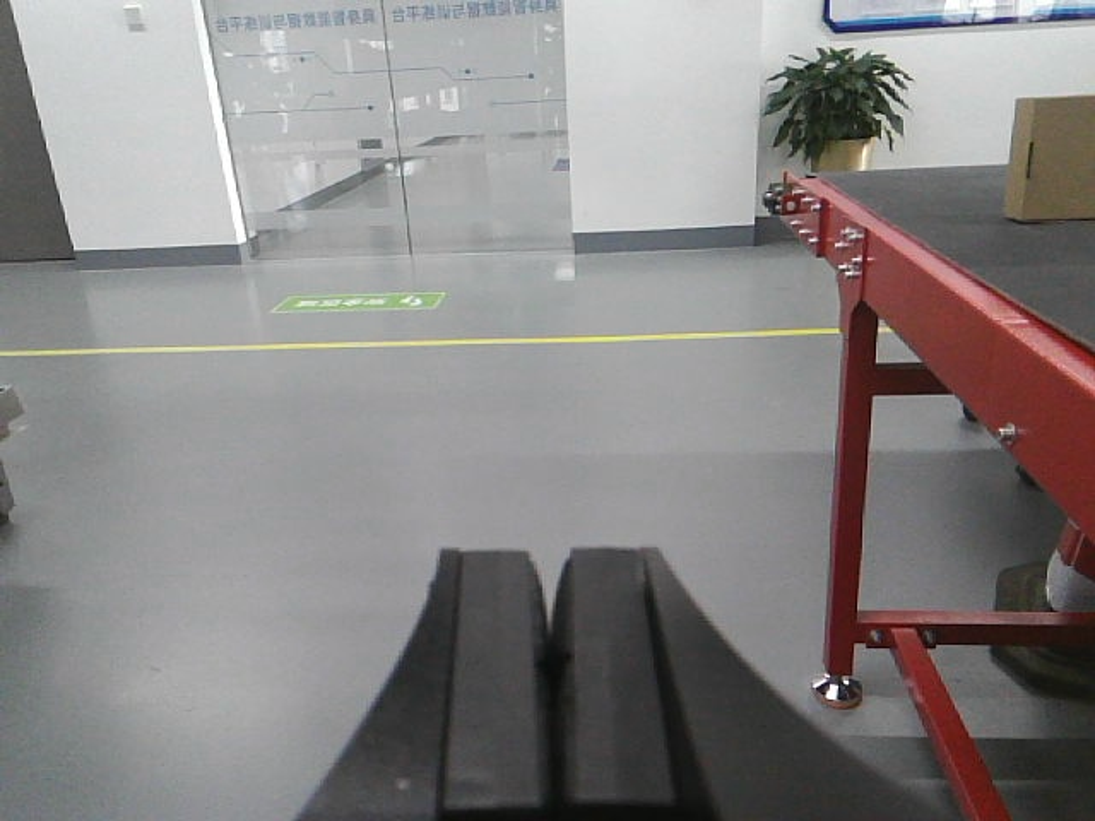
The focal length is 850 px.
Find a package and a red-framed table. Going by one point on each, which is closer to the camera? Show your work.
Package: at (1047, 158), depth ≈ 106.3 cm
Red-framed table: at (933, 300), depth ≈ 88.4 cm
Depths: 88.4 < 106.3
Answer: red-framed table
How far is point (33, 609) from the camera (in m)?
1.707
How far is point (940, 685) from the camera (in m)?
1.255
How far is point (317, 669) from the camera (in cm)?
148.1
